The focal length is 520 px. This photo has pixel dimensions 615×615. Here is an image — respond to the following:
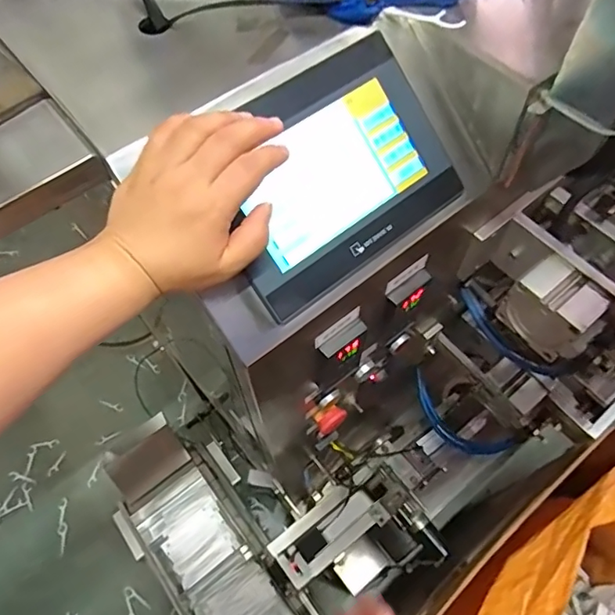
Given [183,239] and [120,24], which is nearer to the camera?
[183,239]

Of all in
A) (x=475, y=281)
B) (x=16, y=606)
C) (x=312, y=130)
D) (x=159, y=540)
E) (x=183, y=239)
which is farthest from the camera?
(x=16, y=606)

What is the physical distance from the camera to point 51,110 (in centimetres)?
36.9

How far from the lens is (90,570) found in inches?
46.04

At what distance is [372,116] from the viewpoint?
1.365 feet

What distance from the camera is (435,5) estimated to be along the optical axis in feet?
1.39

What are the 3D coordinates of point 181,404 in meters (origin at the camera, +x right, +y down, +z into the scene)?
(-0.325, 0.248, 1.341)

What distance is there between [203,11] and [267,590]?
0.76 metres

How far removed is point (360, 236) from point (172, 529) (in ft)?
2.35

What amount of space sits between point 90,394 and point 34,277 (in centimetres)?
113.6

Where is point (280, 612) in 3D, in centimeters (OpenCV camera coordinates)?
(-4.3, 48.2, 82.5)

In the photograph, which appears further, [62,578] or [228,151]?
[62,578]

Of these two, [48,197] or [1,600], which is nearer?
[48,197]

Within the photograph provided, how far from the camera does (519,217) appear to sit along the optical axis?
0.54 metres

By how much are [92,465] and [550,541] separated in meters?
1.03

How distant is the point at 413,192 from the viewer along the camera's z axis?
1.402ft

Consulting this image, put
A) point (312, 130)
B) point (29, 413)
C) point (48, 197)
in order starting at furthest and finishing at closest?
point (29, 413), point (312, 130), point (48, 197)

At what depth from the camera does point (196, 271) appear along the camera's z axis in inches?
12.62

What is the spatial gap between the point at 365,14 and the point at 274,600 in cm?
76.9

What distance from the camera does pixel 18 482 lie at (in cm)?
124.6

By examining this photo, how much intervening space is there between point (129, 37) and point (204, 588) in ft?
2.60

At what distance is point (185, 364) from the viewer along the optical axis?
1356 mm

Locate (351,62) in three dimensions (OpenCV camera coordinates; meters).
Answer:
(0.035, -0.192, 0.410)
